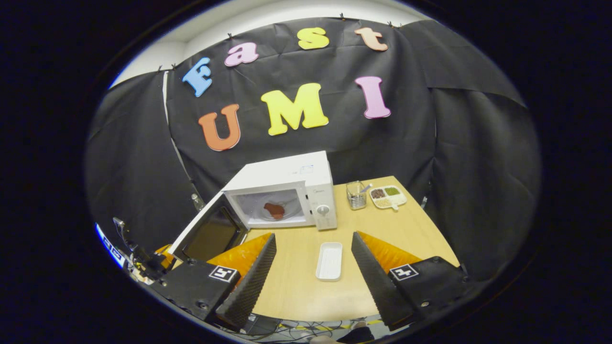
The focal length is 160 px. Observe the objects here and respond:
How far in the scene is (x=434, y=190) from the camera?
91.8 centimetres

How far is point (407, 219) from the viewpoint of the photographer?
509 millimetres

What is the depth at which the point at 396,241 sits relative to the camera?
43.4 cm

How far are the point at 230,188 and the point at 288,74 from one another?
78.8 cm

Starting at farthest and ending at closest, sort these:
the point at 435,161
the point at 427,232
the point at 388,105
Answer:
the point at 435,161, the point at 388,105, the point at 427,232

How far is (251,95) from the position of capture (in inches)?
30.10

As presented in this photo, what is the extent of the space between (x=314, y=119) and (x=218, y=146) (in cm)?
66.2

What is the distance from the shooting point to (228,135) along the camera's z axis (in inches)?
33.74

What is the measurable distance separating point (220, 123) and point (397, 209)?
1.133 m

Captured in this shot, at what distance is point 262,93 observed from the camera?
2.512 feet

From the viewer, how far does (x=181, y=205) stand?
771mm

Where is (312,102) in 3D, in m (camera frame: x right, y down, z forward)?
(0.020, -0.492, 0.796)

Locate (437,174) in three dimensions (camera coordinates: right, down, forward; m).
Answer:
(0.967, -0.019, 0.833)

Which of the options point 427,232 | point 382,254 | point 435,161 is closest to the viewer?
point 382,254

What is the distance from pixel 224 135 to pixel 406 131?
1.182m

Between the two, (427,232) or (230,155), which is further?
(230,155)

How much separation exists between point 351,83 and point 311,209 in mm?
812

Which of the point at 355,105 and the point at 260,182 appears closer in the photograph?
the point at 260,182

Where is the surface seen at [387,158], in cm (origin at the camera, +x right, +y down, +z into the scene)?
(50.6, -13.2, 88.9)

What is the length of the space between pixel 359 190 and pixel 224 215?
583 mm

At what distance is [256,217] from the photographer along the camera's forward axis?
65.0 cm

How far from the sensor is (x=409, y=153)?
2.787 feet

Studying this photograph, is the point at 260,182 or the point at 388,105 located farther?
the point at 388,105
